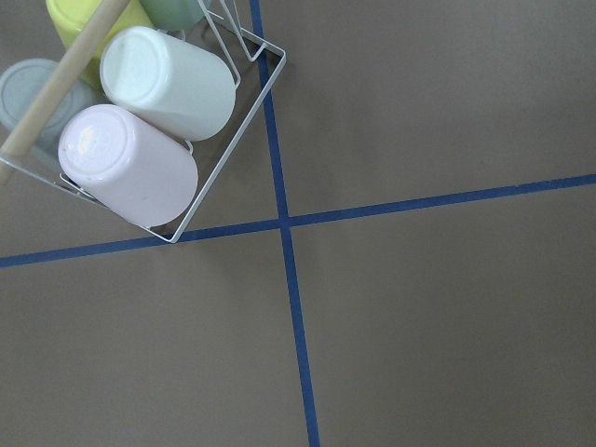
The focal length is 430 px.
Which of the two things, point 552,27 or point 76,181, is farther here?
point 552,27

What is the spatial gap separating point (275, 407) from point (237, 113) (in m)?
0.292

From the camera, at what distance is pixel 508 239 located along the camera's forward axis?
1.386ft

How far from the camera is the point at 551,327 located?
410mm

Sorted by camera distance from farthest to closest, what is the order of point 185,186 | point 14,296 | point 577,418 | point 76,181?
1. point 14,296
2. point 577,418
3. point 185,186
4. point 76,181

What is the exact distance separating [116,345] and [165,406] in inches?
2.94

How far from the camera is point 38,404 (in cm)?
41.0

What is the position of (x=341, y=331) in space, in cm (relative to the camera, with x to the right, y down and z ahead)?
(4.1, 10.1, 41.3)

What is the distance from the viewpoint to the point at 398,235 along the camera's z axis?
1.395 ft

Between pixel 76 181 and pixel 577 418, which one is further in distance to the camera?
pixel 577 418

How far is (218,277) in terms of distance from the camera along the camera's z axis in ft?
1.388

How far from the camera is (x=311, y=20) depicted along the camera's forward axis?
1.507 ft

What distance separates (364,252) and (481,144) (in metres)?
0.162

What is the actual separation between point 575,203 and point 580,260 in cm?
5.6

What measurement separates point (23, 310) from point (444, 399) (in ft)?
1.354

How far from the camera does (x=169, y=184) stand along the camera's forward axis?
311mm

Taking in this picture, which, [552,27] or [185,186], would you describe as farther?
[552,27]

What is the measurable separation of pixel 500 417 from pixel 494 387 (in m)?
0.027

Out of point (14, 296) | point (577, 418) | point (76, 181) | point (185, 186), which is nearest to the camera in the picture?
point (76, 181)

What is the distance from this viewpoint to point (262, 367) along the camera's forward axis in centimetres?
41.0

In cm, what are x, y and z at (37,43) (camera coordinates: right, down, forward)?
(-27.9, -19.6, 46.1)

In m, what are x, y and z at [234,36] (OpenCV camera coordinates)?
(-0.068, -0.200, 0.458)

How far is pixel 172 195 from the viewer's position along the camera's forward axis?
0.320 meters
